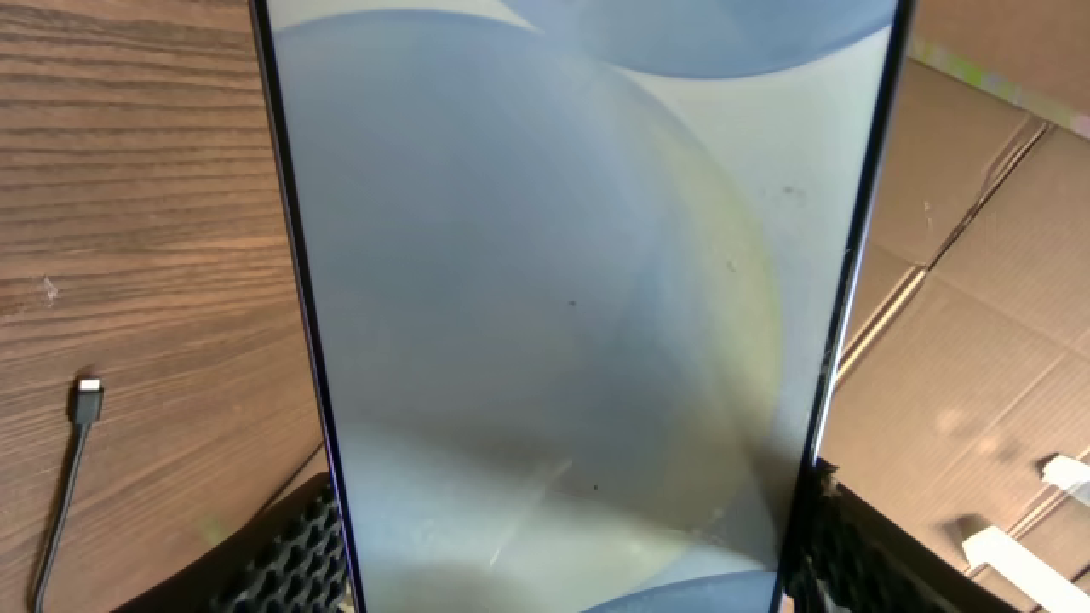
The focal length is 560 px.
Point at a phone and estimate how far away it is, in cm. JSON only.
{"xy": [581, 167], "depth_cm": 7.0}
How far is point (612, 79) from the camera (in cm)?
6.6
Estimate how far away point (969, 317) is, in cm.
74.7
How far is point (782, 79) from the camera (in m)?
0.066
